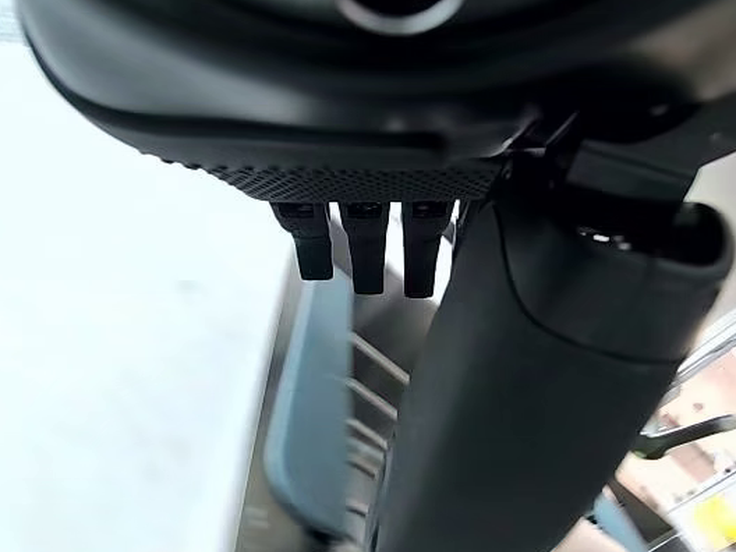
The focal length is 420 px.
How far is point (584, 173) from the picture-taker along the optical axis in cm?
6.0

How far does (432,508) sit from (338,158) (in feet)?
0.248

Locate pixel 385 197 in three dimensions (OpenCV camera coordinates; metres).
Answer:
(0.004, -0.017, 0.089)

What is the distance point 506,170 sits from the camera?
0.065 metres

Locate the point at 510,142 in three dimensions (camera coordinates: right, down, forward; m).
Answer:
(0.021, -0.020, 0.060)

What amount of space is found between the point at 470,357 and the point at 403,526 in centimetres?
5.1

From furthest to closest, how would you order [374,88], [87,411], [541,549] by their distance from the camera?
[87,411] → [541,549] → [374,88]

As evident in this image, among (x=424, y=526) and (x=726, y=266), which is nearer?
(x=726, y=266)

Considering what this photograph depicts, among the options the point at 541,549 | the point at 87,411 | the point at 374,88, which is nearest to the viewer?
the point at 374,88

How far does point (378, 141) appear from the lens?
0.061 metres

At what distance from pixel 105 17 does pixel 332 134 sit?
3.0 centimetres

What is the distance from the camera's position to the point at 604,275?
5.9 cm

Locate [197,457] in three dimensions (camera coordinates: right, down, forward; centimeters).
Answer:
(-8.1, 8.7, 20.9)

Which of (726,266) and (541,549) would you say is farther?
(541,549)

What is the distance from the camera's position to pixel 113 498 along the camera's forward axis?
7.42 inches

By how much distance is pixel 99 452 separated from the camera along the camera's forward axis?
0.652 feet

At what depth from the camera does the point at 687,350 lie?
64 mm

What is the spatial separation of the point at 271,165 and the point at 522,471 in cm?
7.3

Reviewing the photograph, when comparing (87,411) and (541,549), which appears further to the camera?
(87,411)

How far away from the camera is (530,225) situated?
63 mm

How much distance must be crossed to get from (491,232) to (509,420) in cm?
3.4

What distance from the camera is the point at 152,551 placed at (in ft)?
0.590
